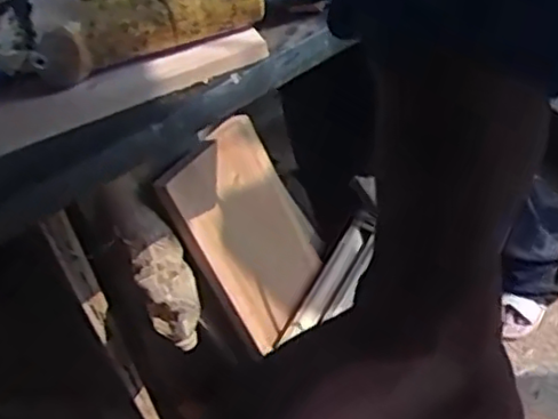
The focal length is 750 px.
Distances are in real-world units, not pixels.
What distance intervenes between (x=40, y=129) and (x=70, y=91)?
42 mm

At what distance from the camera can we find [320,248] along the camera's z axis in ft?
3.738

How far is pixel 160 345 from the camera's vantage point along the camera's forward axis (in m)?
1.152

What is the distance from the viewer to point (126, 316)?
1.065m

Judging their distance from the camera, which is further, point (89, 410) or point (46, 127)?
point (89, 410)

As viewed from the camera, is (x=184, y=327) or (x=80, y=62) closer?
(x=80, y=62)

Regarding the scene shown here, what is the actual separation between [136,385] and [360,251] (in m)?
0.392

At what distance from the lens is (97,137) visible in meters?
0.655

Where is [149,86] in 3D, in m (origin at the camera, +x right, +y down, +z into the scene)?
(-0.114, -0.109, 0.669)

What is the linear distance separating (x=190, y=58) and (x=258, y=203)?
1.265ft

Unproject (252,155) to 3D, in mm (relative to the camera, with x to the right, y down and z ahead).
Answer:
(-36, -73, 1024)

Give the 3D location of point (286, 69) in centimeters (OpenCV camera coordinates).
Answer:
(0.7, -13.4, 71.3)

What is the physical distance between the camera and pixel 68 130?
2.213ft

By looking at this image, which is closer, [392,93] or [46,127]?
[46,127]

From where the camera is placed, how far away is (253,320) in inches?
40.99

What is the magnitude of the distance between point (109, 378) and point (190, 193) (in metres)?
0.996

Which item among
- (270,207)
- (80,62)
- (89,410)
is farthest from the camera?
(89,410)

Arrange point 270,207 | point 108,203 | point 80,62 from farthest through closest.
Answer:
point 270,207
point 108,203
point 80,62

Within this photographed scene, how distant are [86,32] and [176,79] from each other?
0.279 ft

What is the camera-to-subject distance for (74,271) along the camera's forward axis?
3.171ft

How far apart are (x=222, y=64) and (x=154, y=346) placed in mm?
579

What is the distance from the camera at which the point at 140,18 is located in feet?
2.164

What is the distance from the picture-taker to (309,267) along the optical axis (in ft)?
3.693
